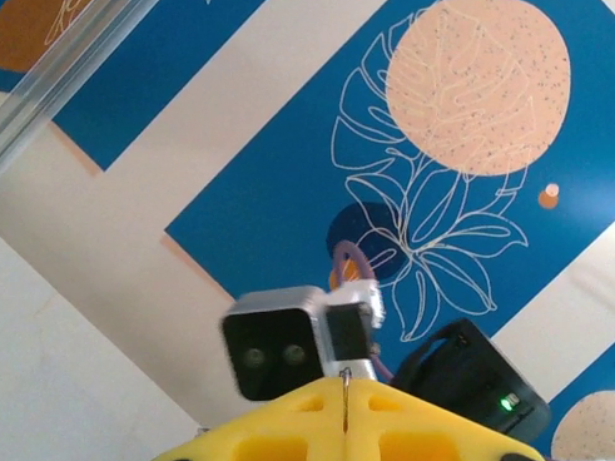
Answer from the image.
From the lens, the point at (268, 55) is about 64.2 centimetres away.
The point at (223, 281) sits 68.3 centimetres from the camera.
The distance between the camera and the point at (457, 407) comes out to 25.4 centimetres.
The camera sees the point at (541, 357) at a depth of 65.9 centimetres.
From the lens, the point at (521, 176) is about 63.2 centimetres away.
